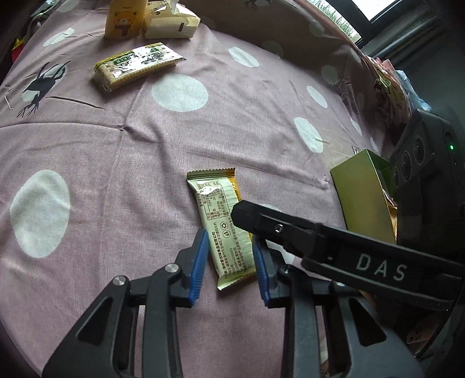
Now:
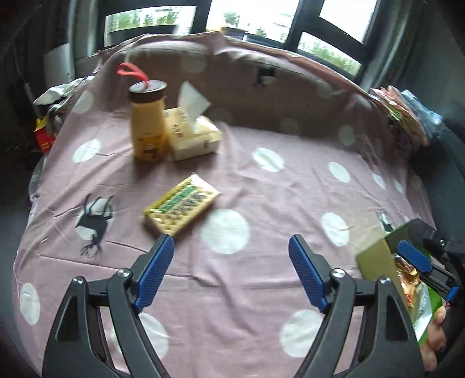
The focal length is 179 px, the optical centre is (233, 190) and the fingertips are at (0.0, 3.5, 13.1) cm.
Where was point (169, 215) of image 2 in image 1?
[121, 66]
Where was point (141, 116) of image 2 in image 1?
out of view
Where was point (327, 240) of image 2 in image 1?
[299, 139]
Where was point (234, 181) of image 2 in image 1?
[201, 58]
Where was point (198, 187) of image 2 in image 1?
[161, 50]
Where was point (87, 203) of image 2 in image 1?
[43, 70]
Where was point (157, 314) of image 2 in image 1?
[67, 172]
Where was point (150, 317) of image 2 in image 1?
[58, 177]
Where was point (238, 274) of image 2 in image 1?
[183, 133]
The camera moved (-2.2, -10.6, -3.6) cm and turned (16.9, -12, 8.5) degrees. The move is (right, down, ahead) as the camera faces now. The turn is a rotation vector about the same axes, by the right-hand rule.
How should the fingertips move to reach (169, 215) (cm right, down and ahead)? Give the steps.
In image 1: (121, 66)
Lens distortion: too large to triangulate
Depth by eye ≈ 22.5 cm
Right of the camera ≈ -8.4 cm
Down from the camera ≈ 3.3 cm
Offset = (right, down, depth) - fingertips = (-8.4, 3.3, 22.5) - (0.0, 3.5, 13.1) = (-8.4, -0.2, 9.4) cm
If I closed now, would that point be between the fingertips? no
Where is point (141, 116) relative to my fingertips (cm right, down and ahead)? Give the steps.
In image 1: out of view, so can't triangulate
Depth by eye ≈ 23.3 cm
Right of the camera ≈ -14.3 cm
Down from the camera ≈ -11.4 cm
Offset = (right, down, depth) - fingertips = (-14.3, -11.4, 23.3) - (0.0, 3.5, 13.1) = (-14.3, -14.9, 10.2) cm
If I closed now, would that point be between the fingertips? no
